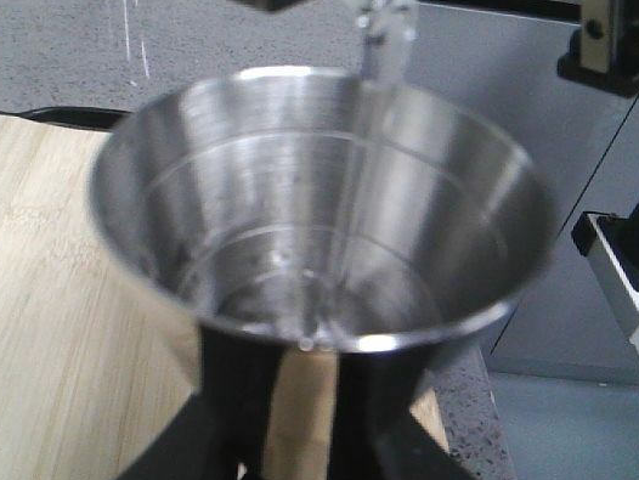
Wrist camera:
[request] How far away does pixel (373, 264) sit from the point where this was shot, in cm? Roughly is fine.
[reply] 13 cm
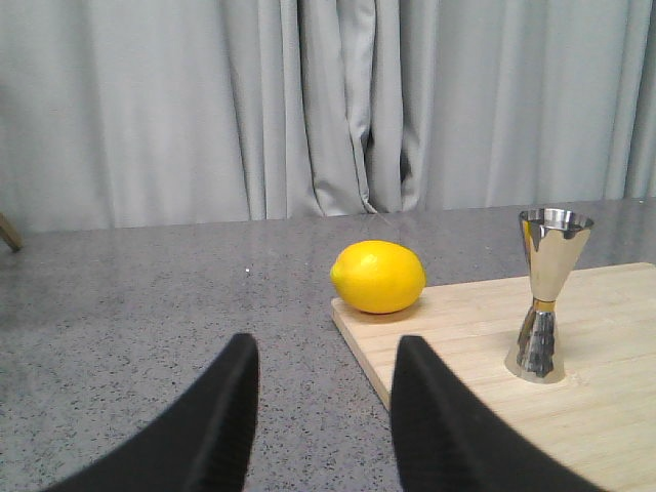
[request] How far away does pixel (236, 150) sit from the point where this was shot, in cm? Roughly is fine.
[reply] 75 cm
